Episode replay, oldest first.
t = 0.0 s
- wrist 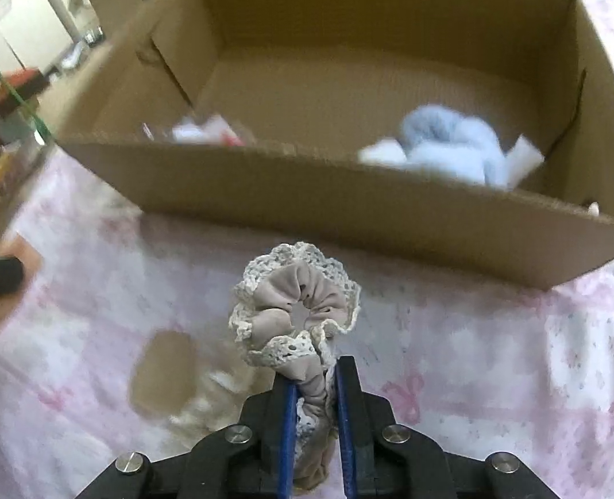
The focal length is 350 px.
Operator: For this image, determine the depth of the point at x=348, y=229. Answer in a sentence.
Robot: The point at x=348, y=229 sits about 18.2 centimeters away.
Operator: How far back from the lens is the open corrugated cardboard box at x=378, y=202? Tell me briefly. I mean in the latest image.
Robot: 14.7 centimeters or so.
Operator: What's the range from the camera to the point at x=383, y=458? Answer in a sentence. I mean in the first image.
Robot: The camera is 6.9 centimeters from the point at x=383, y=458.
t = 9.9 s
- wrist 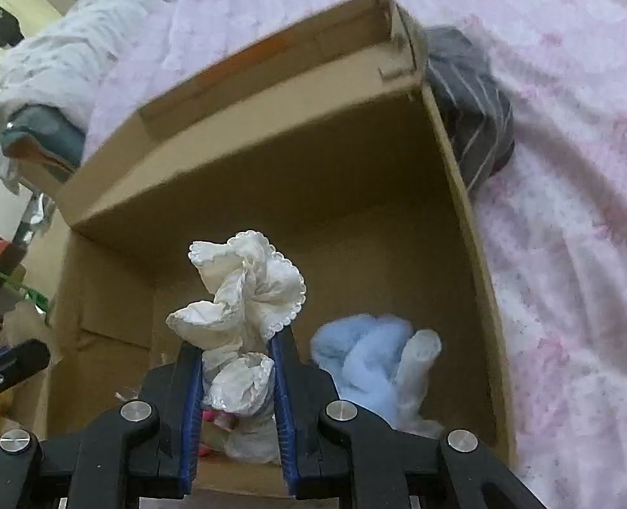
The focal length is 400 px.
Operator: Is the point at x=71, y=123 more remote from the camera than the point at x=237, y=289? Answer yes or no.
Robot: Yes.
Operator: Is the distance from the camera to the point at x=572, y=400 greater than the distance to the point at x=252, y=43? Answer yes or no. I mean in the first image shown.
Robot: No.
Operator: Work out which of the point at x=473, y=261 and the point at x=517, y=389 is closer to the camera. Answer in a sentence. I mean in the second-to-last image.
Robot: The point at x=517, y=389 is nearer the lens.
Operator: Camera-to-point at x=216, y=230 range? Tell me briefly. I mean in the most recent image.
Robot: Around 29.8 centimeters.
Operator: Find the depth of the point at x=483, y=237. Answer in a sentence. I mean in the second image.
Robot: That's 26.1 centimeters.
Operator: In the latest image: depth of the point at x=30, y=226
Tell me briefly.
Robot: Close to 202.7 centimeters.
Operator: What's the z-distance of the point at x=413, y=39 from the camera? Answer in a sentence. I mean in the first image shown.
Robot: The camera is 24.1 centimeters from the point at x=413, y=39.
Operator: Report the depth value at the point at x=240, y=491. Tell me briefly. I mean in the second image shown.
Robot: 15.1 centimeters.
